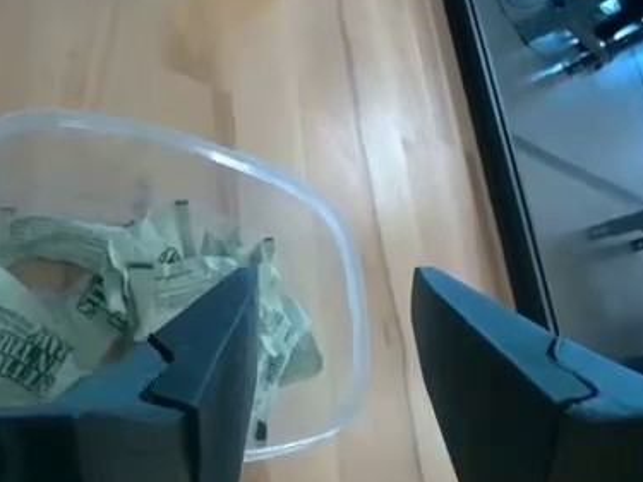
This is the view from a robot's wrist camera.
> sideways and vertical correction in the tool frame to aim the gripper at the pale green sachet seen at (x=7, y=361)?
left by 9.3 cm; down by 4.2 cm
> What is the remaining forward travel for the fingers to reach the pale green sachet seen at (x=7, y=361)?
~3.7 cm
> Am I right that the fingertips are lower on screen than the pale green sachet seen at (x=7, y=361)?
no
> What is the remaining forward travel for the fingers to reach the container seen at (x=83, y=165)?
~10.2 cm
